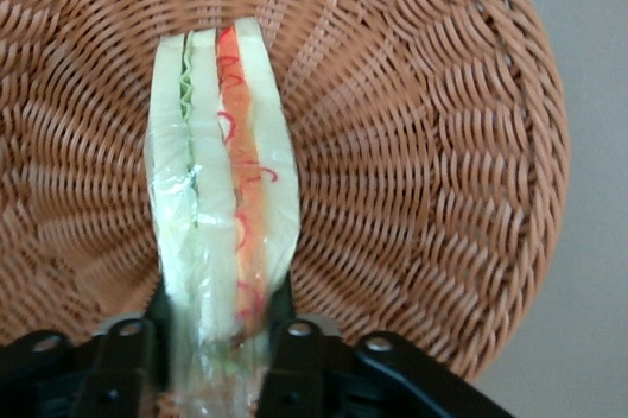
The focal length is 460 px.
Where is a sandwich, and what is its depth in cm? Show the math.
Pixel: (226, 175)
Endpoints: (155, 231), (300, 214)
Size in pixels = √((300 - 155)² + (231 - 214)²) = 146 px
Actual size ≈ 4.5 cm
Depth = focal length · actual size / size in pixels = 460 · 4.5 / 146 = 14.2 cm
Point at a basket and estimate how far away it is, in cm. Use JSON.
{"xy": [426, 105], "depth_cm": 22.6}
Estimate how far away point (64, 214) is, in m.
0.245
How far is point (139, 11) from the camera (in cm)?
22.4
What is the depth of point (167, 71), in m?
0.161
